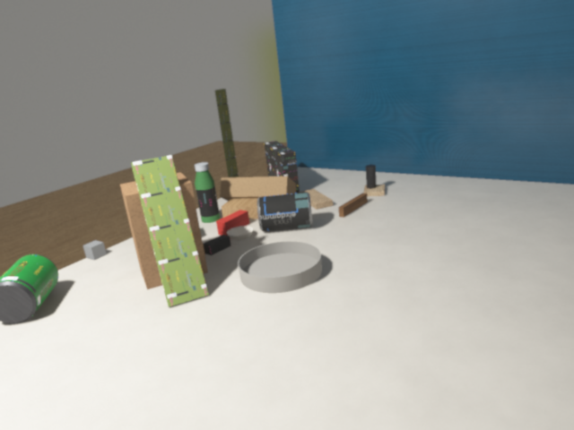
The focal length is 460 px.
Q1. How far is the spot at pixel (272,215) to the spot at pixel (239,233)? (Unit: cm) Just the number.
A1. 9

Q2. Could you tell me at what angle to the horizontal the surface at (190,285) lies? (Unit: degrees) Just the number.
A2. 64

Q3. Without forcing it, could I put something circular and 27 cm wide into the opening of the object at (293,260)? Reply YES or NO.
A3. NO

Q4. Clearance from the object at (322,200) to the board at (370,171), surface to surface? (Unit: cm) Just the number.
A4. 9

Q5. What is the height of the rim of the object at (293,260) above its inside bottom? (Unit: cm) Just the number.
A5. 2

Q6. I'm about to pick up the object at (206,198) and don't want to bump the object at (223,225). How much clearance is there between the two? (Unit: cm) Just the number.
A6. 7

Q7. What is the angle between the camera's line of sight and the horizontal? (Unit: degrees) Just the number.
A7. 19

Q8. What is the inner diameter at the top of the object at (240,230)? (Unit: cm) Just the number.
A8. 5

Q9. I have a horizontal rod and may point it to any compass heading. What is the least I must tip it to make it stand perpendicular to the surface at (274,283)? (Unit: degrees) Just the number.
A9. 1

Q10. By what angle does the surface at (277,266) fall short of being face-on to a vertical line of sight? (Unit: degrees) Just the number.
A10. 0

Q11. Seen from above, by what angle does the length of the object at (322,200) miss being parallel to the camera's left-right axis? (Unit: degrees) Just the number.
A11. 71

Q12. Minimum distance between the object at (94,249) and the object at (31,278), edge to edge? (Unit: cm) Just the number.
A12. 12

